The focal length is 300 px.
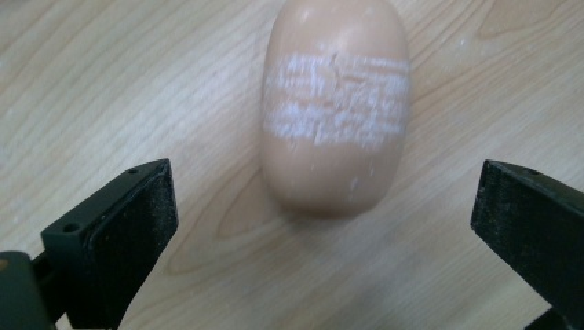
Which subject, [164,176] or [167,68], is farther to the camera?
[167,68]

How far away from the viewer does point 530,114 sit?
137 millimetres

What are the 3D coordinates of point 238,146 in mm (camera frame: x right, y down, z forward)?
(-24, -8, 133)

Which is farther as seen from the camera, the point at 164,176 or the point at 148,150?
the point at 148,150

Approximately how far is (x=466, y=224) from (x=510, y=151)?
0.040m

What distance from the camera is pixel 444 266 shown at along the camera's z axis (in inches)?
5.53

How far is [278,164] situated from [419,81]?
0.076m

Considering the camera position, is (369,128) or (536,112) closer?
(369,128)

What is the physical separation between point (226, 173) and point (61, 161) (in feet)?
0.237

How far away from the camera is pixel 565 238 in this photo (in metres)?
0.065

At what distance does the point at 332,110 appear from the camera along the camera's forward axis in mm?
107

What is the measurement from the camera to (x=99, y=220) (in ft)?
0.198

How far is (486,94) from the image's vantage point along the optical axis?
0.136 metres

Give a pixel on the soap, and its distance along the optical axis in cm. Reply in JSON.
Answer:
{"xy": [335, 103], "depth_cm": 10.6}

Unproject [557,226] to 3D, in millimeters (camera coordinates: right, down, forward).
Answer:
(59, 14, 66)

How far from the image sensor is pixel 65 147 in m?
0.130

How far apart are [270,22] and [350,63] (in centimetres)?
4.7

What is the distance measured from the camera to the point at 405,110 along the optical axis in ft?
0.372
